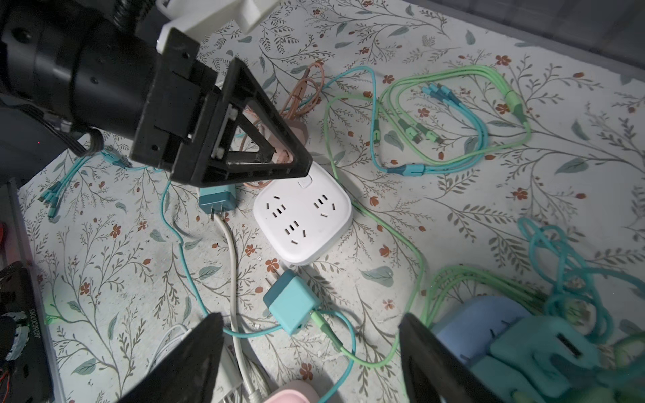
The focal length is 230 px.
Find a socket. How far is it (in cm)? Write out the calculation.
Position in the image: (301, 207)
Opposite edges: (269, 240), (338, 184)
Apparent size = √((338 − 269)² + (240 − 184)²) = 89 px
Actual size ≈ 9.6 cm
Distance from the camera = focal length × actual size ÷ apparent size = 230 × 9.6 ÷ 89 = 24.8 cm
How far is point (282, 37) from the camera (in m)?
0.419
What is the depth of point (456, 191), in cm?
25.4
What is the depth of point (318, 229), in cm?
24.1
